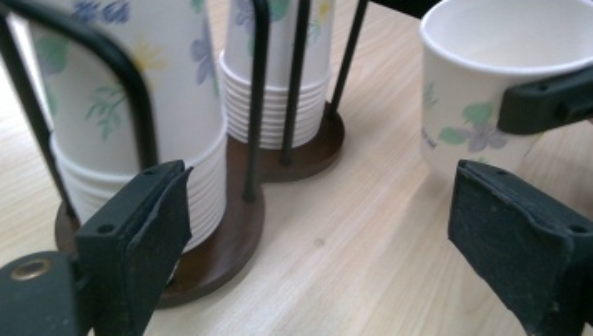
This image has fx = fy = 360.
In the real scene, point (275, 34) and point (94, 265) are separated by 15.6 cm, point to point.
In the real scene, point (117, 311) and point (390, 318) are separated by 14.7 cm, point to point.
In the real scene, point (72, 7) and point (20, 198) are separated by 15.1 cm, point to point.
